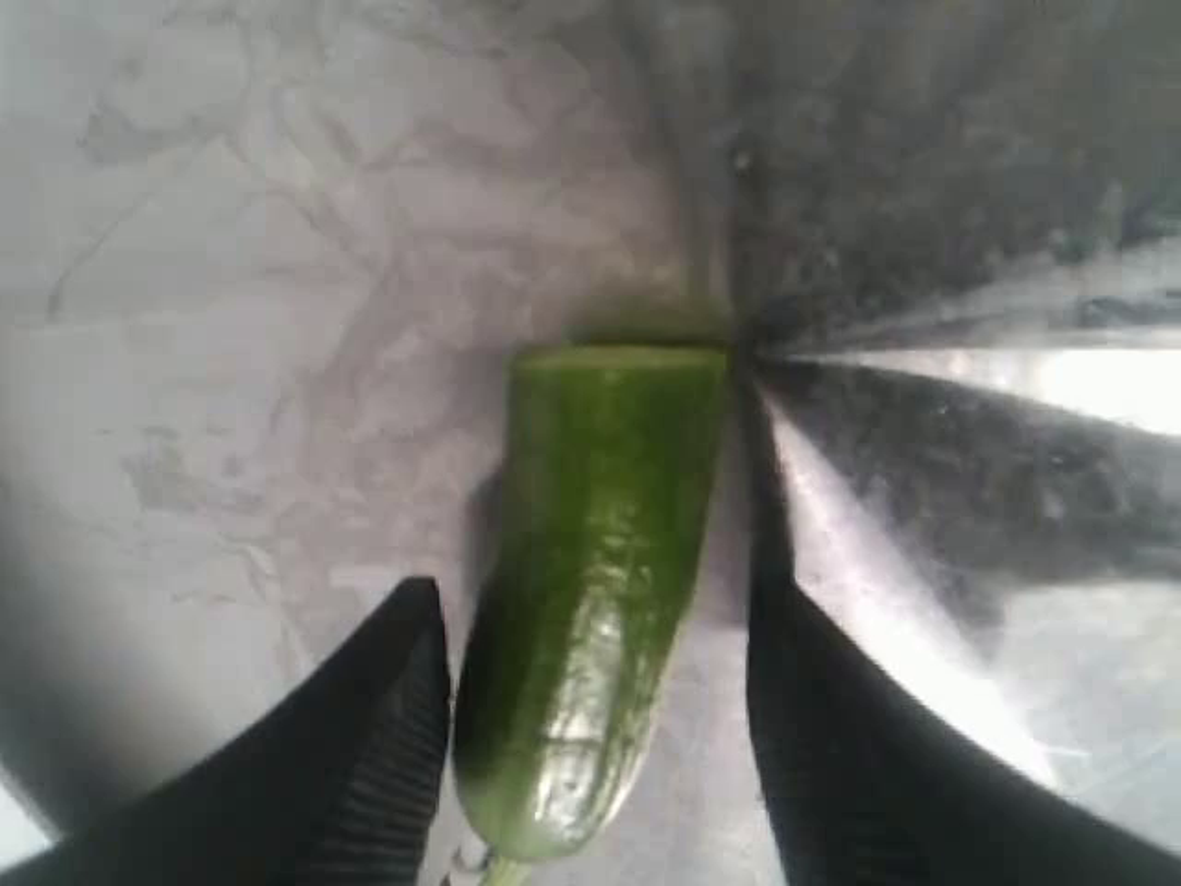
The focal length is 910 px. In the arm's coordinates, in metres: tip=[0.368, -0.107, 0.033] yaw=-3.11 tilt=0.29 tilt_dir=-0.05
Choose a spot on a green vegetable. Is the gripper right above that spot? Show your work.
Green vegetable: at (591, 556)
Where the gripper would land: (600, 644)
Error right in the picture: about 0.003 m
Error up in the picture: about 0.021 m
Picture right, in the arm's axes = (cos(yaw), sin(yaw)) = (cos(-3.11), sin(-3.11)) = (-1.000, -0.032)
Picture up, in the arm's axes = (-sin(yaw), cos(yaw)) = (0.032, -1.000)
Move = error right * picture right + error up * picture up = 0.003 * (-1.000, -0.032) + 0.021 * (0.032, -1.000) = (-0.002, -0.021) m
New position = tip + move = (0.368, -0.107) + (-0.002, -0.021) = (0.366, -0.128) m
Length of the move = sqrt((-0.002)^2 + (-0.021)^2) = 0.021 m
Lined up (within 0.02 m)? 0.021 >= 0.02, so no
